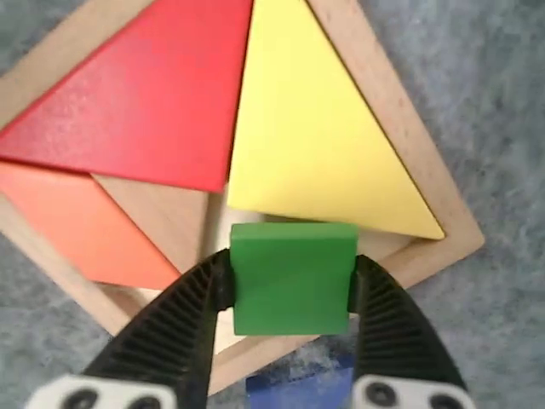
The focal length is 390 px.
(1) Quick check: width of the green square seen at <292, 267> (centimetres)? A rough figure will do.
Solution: Looks like 3 cm.
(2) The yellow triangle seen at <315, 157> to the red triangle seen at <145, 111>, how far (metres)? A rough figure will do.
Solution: About 0.05 m apart.
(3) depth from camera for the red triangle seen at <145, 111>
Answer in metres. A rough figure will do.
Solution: 0.11 m from the camera.
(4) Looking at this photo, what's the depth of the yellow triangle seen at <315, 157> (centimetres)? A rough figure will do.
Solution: That's 11 cm.
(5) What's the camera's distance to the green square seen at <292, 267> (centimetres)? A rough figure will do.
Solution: The camera is 11 cm from the green square seen at <292, 267>.
